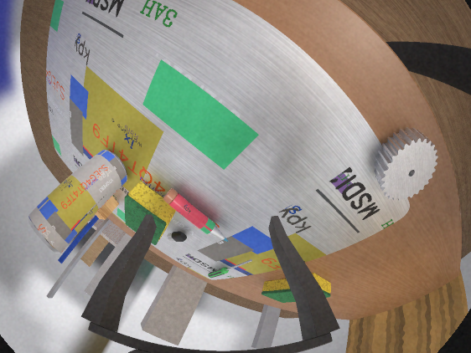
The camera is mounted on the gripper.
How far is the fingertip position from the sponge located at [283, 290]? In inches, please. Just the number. 8.3
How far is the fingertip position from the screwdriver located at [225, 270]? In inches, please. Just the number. 7.6
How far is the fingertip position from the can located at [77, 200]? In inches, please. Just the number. 5.4
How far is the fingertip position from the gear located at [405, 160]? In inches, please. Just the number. 5.6
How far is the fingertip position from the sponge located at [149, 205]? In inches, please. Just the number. 3.8
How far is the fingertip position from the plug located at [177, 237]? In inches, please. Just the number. 5.3
